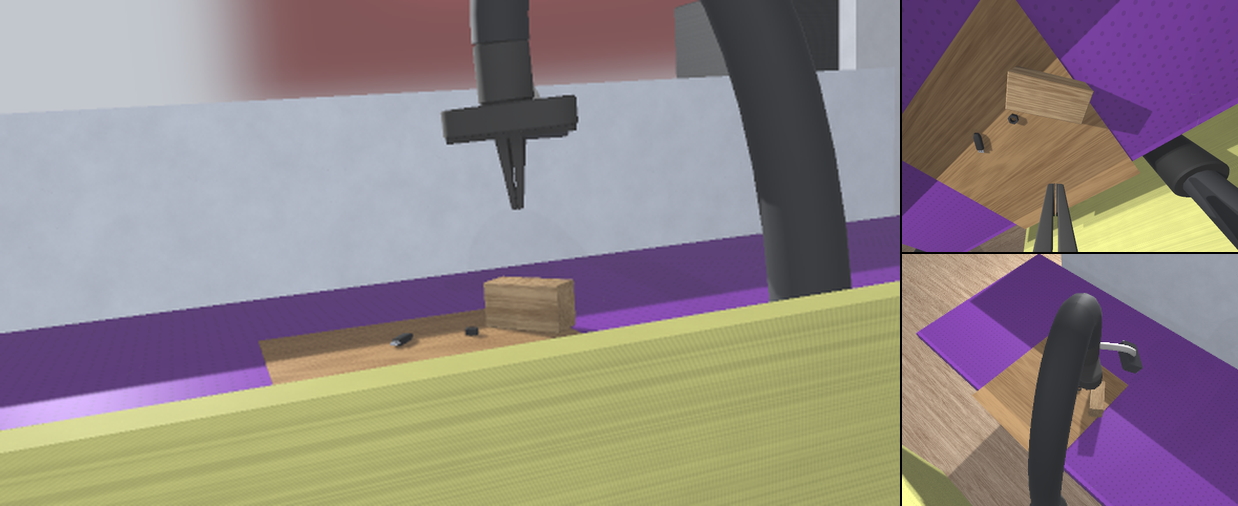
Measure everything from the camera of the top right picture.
[INFO] the plug side relative to gripper (left/right): Left.
[INFO] the nut left or right of hand: Left.
[INFO] distance, fingertips to the block: 90 mm.
[INFO] forward end effector travel left to the plug: 114 mm.
